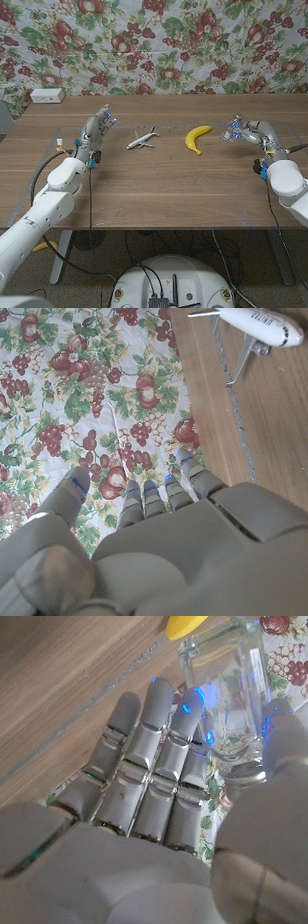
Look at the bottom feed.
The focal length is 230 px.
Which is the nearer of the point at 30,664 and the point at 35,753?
the point at 30,664

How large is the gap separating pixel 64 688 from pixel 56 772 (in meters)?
0.273

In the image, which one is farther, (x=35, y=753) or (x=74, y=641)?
(x=35, y=753)

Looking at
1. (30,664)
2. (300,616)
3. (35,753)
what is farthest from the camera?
(300,616)

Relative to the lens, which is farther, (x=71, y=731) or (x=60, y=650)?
(x=71, y=731)

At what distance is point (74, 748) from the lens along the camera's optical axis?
46.6 centimetres

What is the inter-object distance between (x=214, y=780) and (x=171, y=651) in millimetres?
317

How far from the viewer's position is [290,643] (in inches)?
21.53

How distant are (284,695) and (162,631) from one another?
15.41 inches

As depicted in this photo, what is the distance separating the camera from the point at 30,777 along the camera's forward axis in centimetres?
44.4

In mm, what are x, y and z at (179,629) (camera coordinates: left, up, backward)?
(-32, 155, -283)

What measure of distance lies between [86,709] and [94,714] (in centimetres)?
3.2

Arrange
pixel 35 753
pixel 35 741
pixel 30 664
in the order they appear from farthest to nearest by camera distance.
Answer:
pixel 35 753, pixel 35 741, pixel 30 664

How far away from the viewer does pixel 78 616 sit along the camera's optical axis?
206 millimetres

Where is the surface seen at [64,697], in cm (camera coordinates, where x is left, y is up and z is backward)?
(10.6, 7.9, -29.6)

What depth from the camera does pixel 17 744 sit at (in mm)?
315

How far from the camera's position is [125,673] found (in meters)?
0.345

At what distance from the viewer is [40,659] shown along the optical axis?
0.719 ft

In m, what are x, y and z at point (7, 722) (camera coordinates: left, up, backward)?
(0.153, 0.046, -0.266)

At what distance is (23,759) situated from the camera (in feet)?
1.204

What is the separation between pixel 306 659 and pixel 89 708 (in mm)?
524

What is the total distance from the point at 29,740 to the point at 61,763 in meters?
0.170

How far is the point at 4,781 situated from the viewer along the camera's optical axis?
38.8cm
